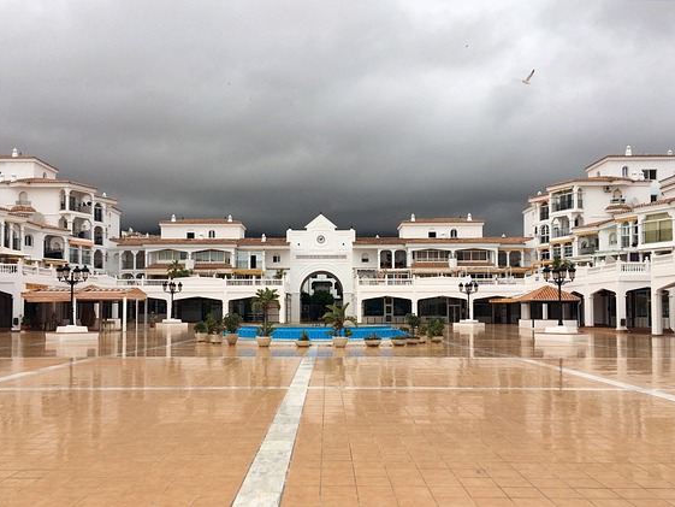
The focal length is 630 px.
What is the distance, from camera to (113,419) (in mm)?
10206

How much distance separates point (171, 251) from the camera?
65876 mm

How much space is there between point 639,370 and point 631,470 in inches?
456

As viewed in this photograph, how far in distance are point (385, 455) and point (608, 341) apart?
86.7 feet

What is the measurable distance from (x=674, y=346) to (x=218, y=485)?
26.7 metres

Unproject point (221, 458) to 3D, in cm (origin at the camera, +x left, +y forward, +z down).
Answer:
(145, 779, 256)

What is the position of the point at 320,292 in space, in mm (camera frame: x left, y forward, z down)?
(1917, 70724, 4359)

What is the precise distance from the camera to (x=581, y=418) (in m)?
10.6

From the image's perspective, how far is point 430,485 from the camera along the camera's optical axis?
6.74m

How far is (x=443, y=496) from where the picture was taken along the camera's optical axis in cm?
638

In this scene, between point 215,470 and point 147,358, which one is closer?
point 215,470

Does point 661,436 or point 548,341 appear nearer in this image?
point 661,436

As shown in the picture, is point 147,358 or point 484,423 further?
point 147,358

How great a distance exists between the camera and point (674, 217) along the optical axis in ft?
148

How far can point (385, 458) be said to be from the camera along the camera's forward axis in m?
7.87

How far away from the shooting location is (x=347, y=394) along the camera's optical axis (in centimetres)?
1316

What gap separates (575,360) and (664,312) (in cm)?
2723

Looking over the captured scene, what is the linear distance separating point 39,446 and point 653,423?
9.30 m

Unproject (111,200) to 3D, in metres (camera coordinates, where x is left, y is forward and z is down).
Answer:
(26.64, 72.92, -6.23)

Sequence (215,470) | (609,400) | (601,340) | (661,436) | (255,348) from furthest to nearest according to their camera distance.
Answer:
(601,340)
(255,348)
(609,400)
(661,436)
(215,470)

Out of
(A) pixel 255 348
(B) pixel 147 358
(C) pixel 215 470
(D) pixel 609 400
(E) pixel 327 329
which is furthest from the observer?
(E) pixel 327 329

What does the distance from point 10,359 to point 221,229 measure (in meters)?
49.9

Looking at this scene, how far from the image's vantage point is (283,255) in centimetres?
6679
